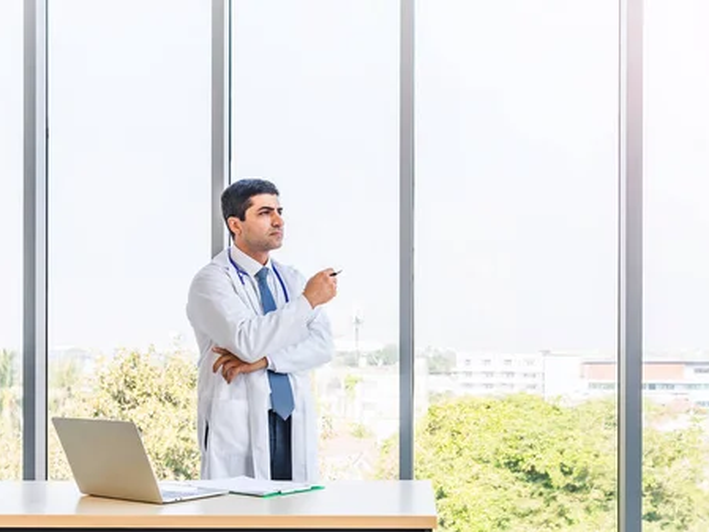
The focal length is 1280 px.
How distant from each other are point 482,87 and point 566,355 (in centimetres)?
96

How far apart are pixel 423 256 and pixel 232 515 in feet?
6.05

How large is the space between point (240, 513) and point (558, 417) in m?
1.90

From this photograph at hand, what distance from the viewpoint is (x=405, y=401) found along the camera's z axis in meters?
4.31

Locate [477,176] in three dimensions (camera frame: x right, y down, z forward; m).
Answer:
(0.42, -0.31, 4.36)

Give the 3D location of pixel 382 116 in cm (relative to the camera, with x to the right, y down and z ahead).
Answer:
(10, -52, 440)

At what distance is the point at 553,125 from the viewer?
438 centimetres

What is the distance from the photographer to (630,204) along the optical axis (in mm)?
4277

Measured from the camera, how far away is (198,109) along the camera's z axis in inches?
176

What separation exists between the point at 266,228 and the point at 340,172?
57cm

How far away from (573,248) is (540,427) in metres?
0.62

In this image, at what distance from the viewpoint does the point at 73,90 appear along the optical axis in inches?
178

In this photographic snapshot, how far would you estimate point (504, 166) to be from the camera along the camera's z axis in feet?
14.3

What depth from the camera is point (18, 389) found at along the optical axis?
4.47 metres

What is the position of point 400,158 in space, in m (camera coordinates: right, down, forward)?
(0.16, -0.36, 4.35)

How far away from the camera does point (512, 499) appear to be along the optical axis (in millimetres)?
4337

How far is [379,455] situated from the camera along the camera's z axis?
434 cm

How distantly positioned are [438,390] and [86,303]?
4.13 ft
